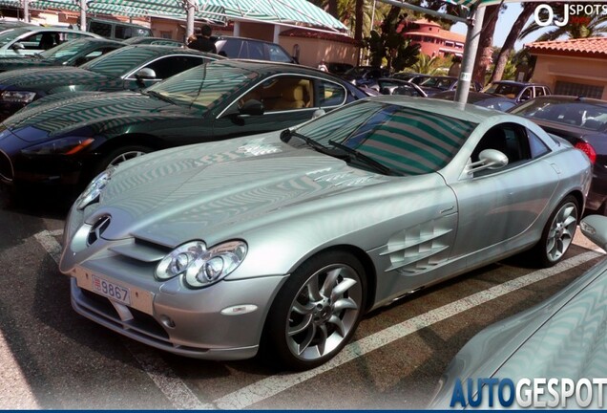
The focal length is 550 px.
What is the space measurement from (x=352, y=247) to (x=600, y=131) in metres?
4.83

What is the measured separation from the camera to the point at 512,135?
14.3ft

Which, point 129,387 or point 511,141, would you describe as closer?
point 129,387

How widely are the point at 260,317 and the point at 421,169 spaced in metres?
1.58

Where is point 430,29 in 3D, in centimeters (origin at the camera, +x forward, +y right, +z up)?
(5656, 1299, 1805)

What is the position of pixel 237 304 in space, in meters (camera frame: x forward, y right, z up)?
(2.54, -0.30, -0.45)

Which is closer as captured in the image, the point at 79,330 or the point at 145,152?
the point at 79,330

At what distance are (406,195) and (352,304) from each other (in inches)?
29.2

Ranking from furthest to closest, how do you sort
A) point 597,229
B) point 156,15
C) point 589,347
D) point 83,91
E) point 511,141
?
1. point 156,15
2. point 83,91
3. point 511,141
4. point 597,229
5. point 589,347

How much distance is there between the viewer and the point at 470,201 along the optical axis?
11.9 feet

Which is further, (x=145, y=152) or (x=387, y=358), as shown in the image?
(x=145, y=152)

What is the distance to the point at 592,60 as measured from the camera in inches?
831

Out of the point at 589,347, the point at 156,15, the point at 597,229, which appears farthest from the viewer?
the point at 156,15

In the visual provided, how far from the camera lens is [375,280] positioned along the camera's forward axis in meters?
3.13

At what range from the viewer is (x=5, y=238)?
4266 millimetres

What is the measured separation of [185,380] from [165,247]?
67cm

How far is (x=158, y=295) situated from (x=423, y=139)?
2.15 metres

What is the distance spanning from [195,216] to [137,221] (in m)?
0.30

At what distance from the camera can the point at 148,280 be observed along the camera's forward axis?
103 inches

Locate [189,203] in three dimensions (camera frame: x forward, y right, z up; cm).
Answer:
(299, -62, 2)

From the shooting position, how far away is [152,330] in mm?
2680

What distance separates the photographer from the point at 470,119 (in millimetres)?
4012

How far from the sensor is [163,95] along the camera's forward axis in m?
5.80
